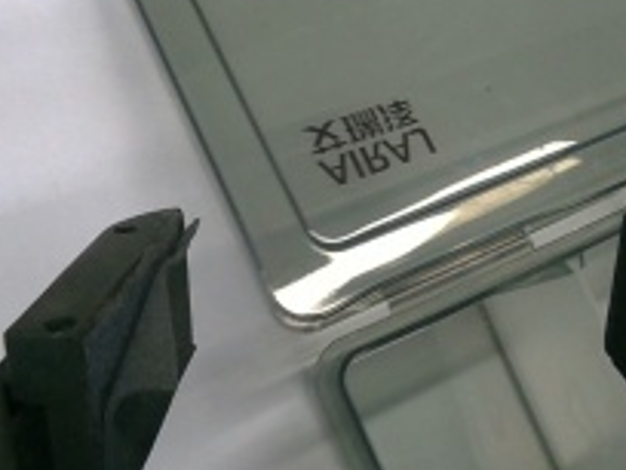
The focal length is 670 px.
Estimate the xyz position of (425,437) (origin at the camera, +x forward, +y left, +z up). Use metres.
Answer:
(0.150, -0.025, -0.046)

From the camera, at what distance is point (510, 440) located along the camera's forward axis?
0.506 feet

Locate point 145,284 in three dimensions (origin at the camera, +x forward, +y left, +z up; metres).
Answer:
(0.081, 0.020, -0.006)

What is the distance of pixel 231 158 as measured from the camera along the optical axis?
142mm

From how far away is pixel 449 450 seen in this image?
15.1 centimetres

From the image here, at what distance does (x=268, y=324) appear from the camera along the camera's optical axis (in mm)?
150

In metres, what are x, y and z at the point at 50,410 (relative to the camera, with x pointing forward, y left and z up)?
(0.068, 0.026, -0.018)

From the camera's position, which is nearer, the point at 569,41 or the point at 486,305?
the point at 486,305

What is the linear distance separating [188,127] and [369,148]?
0.138 ft

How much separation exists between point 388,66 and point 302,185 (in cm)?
4.2

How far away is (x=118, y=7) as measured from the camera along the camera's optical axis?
0.16 m

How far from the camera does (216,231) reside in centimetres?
15.1

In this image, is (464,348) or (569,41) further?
(569,41)

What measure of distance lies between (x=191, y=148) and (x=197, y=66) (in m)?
0.02

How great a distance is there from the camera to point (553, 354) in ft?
0.45

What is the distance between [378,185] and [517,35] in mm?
64

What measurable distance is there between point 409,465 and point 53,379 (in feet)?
0.33

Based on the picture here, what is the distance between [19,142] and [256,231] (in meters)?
0.06

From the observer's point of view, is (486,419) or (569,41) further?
(569,41)

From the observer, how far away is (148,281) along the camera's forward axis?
0.08m

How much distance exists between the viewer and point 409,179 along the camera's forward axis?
0.495 feet
